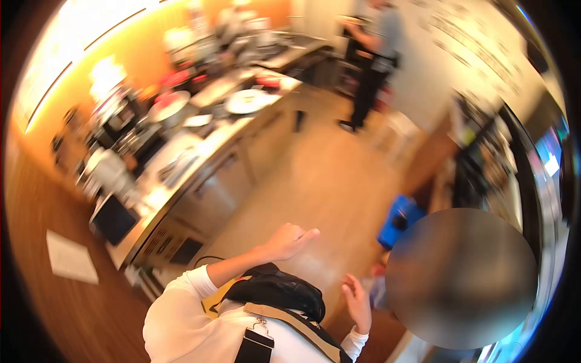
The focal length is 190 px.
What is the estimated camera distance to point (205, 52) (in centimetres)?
89.1

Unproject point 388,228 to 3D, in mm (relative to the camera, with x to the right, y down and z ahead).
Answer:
(705, 348, 1177)

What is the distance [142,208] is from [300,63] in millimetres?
1672

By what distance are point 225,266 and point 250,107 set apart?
832mm

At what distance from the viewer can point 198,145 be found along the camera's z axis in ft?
2.724

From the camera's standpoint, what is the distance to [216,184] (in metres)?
1.001

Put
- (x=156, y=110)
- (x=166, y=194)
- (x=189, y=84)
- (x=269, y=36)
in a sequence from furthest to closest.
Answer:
(x=269, y=36) → (x=189, y=84) → (x=156, y=110) → (x=166, y=194)

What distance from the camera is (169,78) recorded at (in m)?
0.839

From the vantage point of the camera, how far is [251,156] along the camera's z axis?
113.8 cm

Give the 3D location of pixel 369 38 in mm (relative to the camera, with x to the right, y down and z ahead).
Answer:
(574, -1034, 970)

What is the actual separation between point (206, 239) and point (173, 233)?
16.98 inches

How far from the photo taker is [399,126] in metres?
1.438

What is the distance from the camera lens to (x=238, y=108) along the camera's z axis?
0.909 metres

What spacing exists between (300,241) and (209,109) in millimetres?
827

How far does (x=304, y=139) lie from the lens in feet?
6.073

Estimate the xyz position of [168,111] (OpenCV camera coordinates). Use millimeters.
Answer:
(-661, -374, 798)

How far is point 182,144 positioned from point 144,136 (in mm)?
255

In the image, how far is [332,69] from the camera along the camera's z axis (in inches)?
76.76

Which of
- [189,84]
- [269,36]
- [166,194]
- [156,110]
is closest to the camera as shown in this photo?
[166,194]

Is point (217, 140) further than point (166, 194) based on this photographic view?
Yes

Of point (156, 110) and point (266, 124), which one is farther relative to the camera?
point (266, 124)

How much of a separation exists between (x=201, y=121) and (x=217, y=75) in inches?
17.01

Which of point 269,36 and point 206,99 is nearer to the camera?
point 206,99
